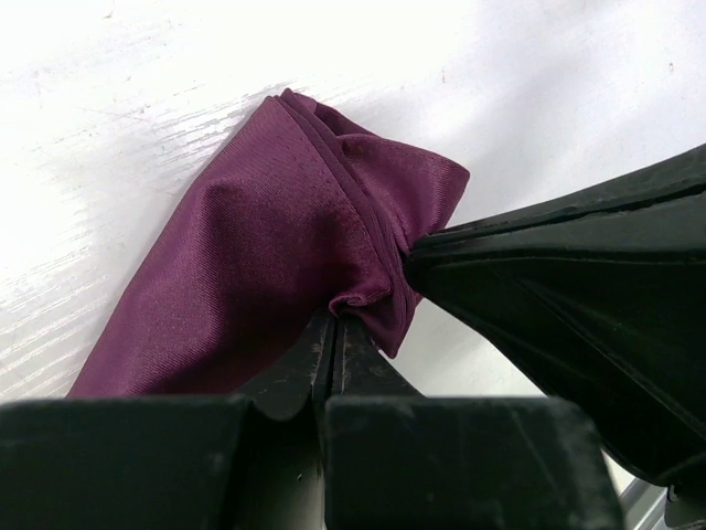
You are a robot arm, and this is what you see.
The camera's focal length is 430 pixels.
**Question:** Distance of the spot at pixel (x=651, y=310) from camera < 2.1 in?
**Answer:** nope

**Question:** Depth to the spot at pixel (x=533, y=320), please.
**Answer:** 4.1 in

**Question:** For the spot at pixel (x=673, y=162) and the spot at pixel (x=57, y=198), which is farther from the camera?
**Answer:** the spot at pixel (x=57, y=198)

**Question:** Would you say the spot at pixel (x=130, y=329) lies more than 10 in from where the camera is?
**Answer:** nope

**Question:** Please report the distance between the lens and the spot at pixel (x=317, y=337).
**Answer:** 4.5 in

